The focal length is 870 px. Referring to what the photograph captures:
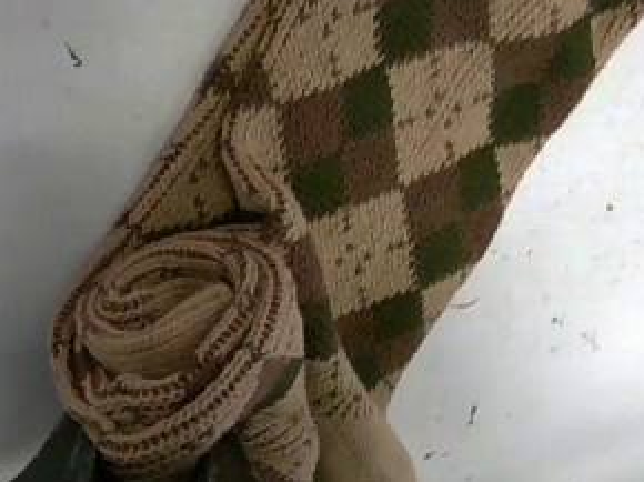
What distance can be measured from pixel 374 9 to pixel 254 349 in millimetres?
65

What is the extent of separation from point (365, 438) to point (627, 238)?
10.6cm

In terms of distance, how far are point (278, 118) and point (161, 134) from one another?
0.02 metres

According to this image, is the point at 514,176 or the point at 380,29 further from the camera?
the point at 514,176

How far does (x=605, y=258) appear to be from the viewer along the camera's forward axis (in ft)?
0.79

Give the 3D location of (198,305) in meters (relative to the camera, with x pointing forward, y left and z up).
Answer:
(0.132, 0.019, -0.010)

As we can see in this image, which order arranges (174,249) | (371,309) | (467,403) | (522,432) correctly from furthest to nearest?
(522,432) → (467,403) → (371,309) → (174,249)

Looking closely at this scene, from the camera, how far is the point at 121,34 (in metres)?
0.14

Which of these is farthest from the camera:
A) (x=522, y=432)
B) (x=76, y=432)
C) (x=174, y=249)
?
(x=522, y=432)

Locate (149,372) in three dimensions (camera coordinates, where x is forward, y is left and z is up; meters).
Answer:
(0.128, 0.026, -0.020)

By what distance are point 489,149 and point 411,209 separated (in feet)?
0.07

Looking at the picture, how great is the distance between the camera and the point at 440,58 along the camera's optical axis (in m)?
0.17

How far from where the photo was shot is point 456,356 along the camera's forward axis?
221mm

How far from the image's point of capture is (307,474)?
0.16 m

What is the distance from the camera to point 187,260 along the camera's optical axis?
0.14m

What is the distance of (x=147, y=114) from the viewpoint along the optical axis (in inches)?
5.77

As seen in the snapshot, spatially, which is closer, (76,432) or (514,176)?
(76,432)

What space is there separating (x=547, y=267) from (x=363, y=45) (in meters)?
0.10

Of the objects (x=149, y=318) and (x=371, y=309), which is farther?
(x=371, y=309)

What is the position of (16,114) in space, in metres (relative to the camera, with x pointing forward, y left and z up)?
(0.133, 0.048, 0.020)

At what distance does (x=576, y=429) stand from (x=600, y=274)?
2.10 inches

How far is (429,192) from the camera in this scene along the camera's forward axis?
17.9 centimetres

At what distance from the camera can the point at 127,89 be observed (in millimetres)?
143
